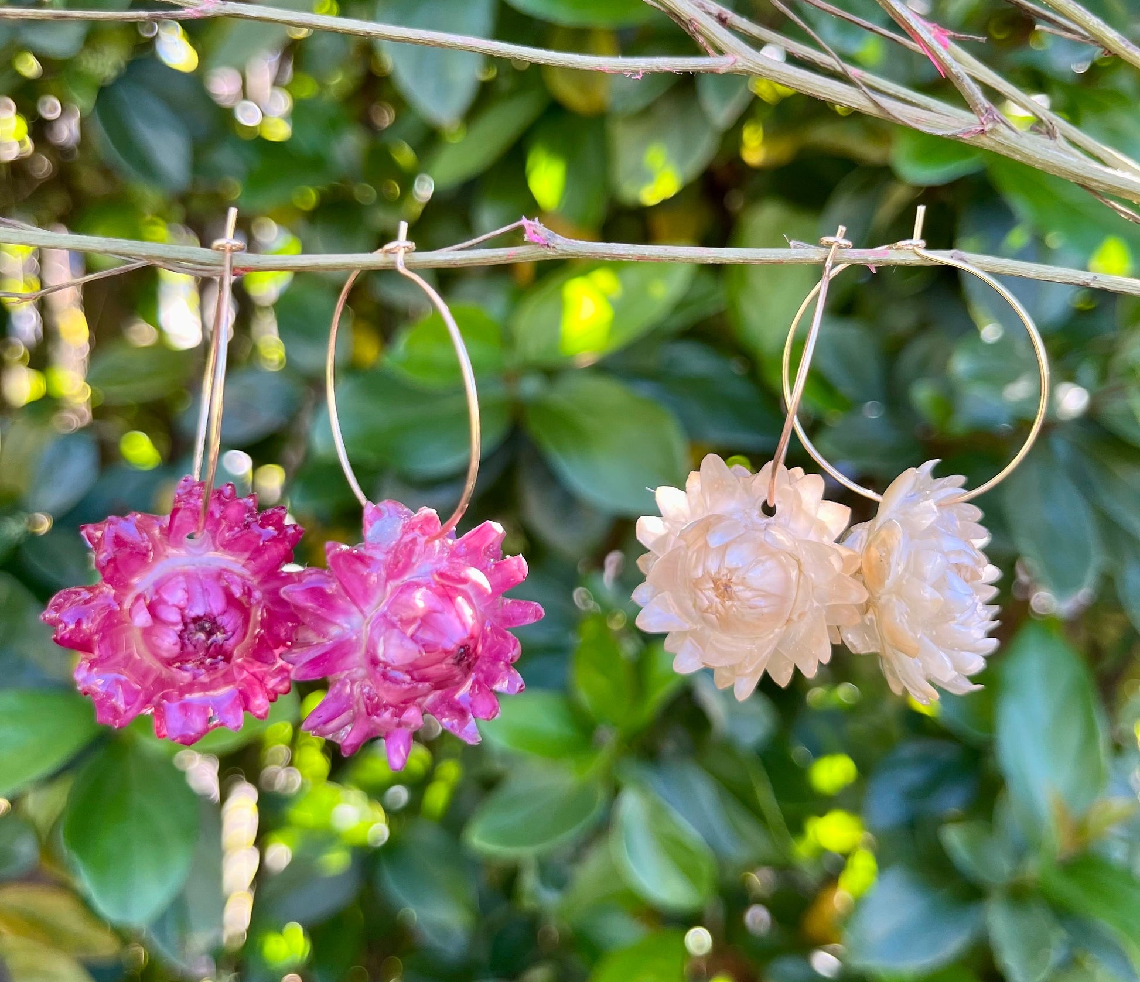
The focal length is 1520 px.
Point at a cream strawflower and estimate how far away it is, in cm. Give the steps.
Location: (748, 574)
Edges: (671, 488), (823, 661)
Apparent size = √((823 − 671)² + (661 − 488)²) = 230 px
True size ≈ 2.7 cm
Distance from the camera = focal length × true size / apparent size = 1520 × 2.7 / 230 = 17.8 cm
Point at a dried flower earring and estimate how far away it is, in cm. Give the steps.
Location: (407, 605)
Edges: (398, 769), (402, 222)
Apparent size = √((402 − 398)² + (769 − 222)²) = 547 px
True size ≈ 6.1 cm
Distance from the camera = focal length × true size / apparent size = 1520 × 6.1 / 547 = 17.0 cm
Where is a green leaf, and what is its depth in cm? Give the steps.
Location: (1049, 728)
Edges: (1037, 621), (1051, 826)
Apparent size = √((1051 − 1037)² + (826 − 621)²) = 205 px
True size ≈ 3.5 cm
Distance from the camera = focal length × true size / apparent size = 1520 × 3.5 / 205 = 26.0 cm
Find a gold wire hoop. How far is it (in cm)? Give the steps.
Location: (217, 368)
Edges: (198, 530), (232, 208)
Apparent size = √((232 − 198)² + (530 − 208)²) = 324 px
True size ≈ 3.6 cm
Distance from the camera = focal length × true size / apparent size = 1520 × 3.6 / 324 = 16.9 cm
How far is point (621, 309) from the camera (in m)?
0.254
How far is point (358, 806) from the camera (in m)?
0.332
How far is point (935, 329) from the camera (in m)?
0.274
